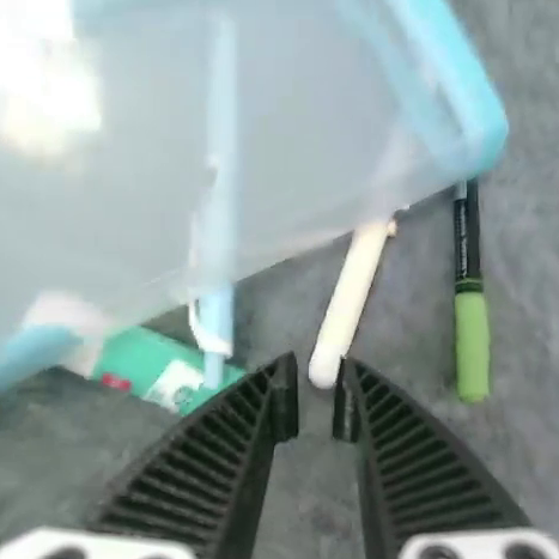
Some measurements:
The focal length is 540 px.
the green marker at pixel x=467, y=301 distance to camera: 8 inches.
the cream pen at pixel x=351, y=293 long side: 3 inches.
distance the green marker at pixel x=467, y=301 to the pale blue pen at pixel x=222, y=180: 4 inches.
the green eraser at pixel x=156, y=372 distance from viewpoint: 7 inches.
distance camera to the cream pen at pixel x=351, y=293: 8 inches.
